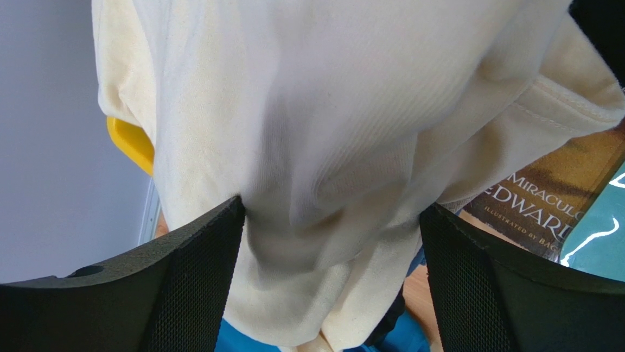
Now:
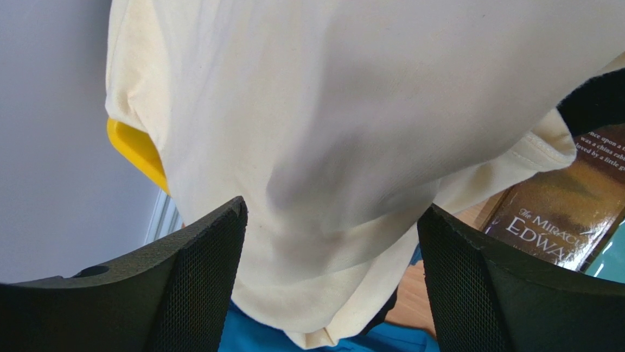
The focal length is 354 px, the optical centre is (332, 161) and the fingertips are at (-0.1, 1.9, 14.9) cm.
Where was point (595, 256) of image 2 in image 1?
[579, 219]
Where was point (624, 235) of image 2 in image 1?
[617, 194]
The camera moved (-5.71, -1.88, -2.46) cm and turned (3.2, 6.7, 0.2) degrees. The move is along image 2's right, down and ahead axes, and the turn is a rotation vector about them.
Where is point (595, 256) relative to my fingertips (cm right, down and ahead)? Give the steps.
Same point in image 1: (579, 219)
Lens distortion: small
Corrected for the turn = (579, 219) rotated by (-3.2, -6.7, -0.2) degrees = (524, 234)
Shift in x = 524 - 595 = -71 px
Pixels from centre = 524 - 332 = 192 px
Depth = (focal length × move right - pixels from centre × move ahead) / shift = (354 × (-5.71) - 192 × (-2.46)) / (-71) = (-2021.34 - (-472.32)) / (-71) = -1549.02 / (-71) = 21.8 cm
Right of the camera ≈ 16.4 cm
Down from the camera ≈ 5.9 cm
Offset = (right, down, depth) - fingertips = (16.4, 5.9, 21.8) - (-0.1, 1.9, 14.9) = (16.5, 4.0, 6.9) cm
Between the fingers? no
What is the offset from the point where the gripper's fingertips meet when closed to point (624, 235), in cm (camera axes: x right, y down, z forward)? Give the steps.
Same point in image 1: (617, 194)
Lens distortion: small
Corrected for the turn = (617, 194) rotated by (-3.2, -6.7, -0.2) degrees = (556, 210)
Shift in x = 556 - 624 = -68 px
Pixels from centre = 556 - 332 = 224 px
Depth = (focal length × move right - pixels from centre × move ahead) / shift = (354 × (-5.71) - 224 × (-2.46)) / (-68) = (-2021.34 - (-551.04)) / (-68) = -1470.3 / (-68) = 21.6 cm
Right of the camera ≈ 18.1 cm
Down from the camera ≈ 4.6 cm
Offset = (right, down, depth) - fingertips = (18.1, 4.6, 21.6) - (-0.1, 1.9, 14.9) = (18.2, 2.7, 6.7) cm
Between the fingers? no
